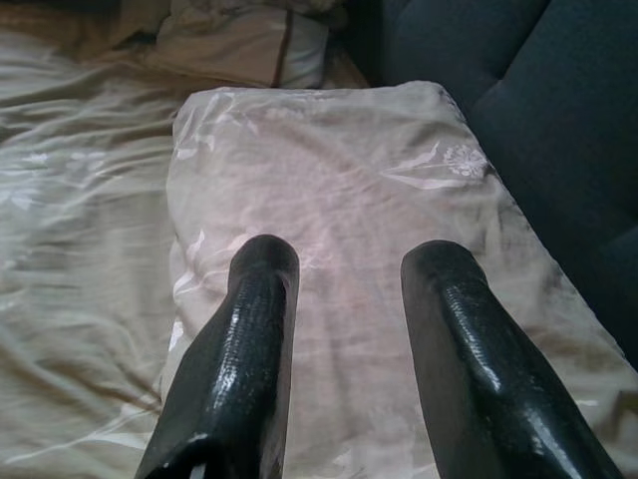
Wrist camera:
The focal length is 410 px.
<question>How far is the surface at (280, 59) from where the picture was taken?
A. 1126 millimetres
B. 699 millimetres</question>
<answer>B.</answer>
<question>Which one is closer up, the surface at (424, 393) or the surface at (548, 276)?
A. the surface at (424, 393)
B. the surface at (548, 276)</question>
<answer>A.</answer>
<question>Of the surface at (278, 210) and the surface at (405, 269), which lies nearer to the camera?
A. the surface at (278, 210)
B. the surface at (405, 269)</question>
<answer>B.</answer>
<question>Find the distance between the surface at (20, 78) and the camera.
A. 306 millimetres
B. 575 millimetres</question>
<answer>B.</answer>
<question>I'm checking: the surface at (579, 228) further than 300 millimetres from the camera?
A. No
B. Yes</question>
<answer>B.</answer>
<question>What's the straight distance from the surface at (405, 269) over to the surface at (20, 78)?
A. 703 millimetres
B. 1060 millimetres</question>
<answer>A.</answer>
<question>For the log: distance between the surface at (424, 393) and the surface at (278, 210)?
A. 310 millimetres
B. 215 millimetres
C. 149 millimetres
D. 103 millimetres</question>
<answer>A.</answer>
